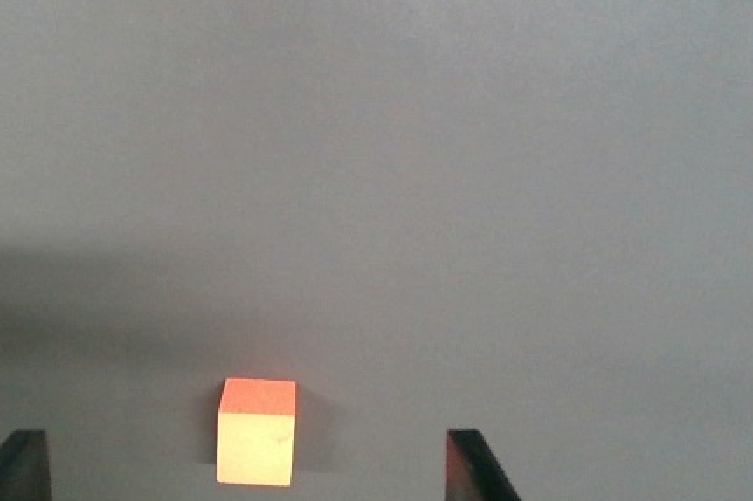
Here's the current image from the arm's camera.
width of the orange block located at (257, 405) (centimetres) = 6
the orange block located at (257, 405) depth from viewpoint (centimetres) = 54
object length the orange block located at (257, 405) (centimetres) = 8
